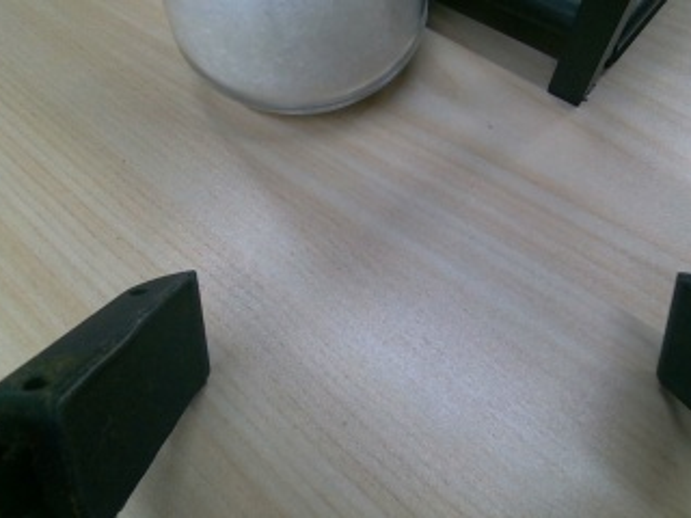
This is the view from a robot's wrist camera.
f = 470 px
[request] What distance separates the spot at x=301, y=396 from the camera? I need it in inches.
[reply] 5.1 in
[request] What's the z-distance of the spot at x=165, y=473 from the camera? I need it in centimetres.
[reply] 10.0 cm
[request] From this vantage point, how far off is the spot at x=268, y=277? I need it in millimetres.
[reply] 147 mm
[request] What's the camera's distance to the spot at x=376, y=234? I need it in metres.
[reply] 0.150 m
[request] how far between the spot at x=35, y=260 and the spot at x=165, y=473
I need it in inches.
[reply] 3.7 in
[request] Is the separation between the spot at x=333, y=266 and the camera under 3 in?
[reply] no
